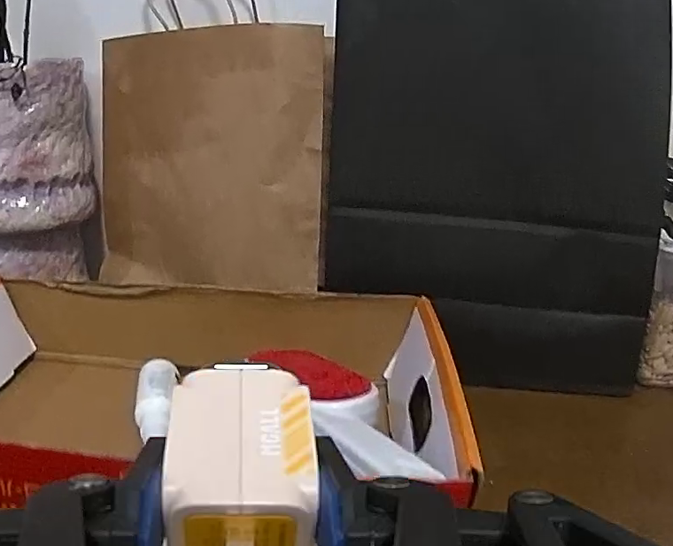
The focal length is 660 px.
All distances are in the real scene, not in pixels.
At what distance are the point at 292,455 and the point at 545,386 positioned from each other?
1.333ft

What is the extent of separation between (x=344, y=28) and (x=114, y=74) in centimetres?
22.5

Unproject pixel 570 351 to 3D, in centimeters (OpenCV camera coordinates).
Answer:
(18.1, 5.8, 48.1)

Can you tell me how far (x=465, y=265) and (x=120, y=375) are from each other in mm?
268

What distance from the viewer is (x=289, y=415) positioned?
5.26 inches

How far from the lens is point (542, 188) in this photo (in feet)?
1.505

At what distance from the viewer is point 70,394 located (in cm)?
43.5

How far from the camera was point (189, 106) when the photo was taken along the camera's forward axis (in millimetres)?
526

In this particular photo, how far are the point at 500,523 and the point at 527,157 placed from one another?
398mm

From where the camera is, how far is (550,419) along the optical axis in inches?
17.54

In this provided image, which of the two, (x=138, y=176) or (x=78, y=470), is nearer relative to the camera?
(x=78, y=470)

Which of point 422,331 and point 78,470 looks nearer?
point 78,470

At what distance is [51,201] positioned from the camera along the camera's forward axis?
515 millimetres

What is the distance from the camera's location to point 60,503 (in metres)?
0.085

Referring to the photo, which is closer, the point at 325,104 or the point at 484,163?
the point at 484,163

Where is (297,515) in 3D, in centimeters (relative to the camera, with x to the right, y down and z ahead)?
(-0.6, 4.4, 11.4)

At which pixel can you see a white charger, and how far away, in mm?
(238,481), 116 mm

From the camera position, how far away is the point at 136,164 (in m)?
0.550
